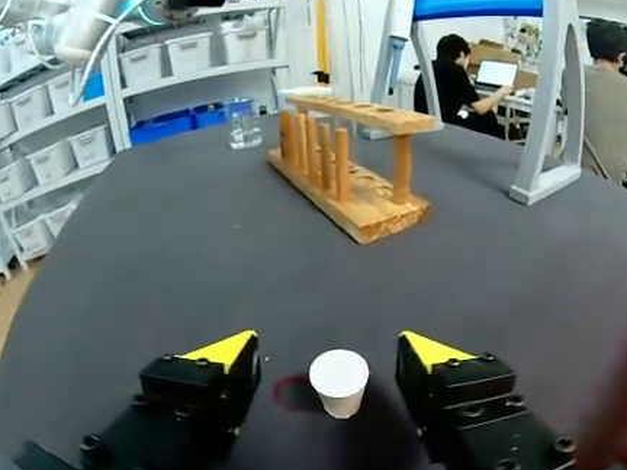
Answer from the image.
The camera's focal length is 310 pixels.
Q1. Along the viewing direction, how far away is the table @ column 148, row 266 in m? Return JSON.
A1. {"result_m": 0.218}

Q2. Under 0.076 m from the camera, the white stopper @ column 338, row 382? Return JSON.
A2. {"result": false}

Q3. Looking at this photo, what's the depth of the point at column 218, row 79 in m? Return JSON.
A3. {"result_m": 2.112}

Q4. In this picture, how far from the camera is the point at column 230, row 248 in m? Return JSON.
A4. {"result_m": 0.231}

